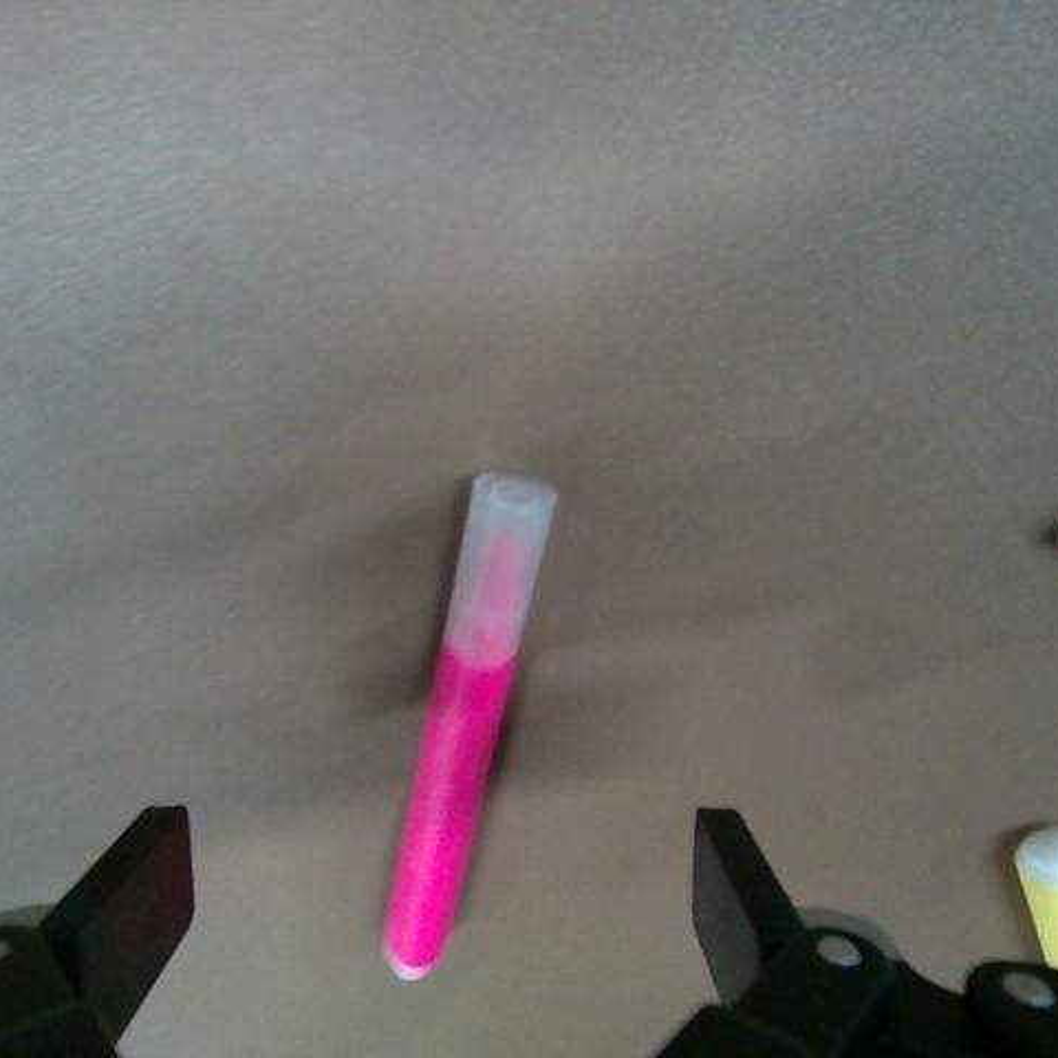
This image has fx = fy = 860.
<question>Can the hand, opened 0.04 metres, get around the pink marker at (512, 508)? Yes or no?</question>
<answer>Yes</answer>
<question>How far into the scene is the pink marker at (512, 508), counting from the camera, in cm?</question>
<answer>Around 16.6 centimetres</answer>
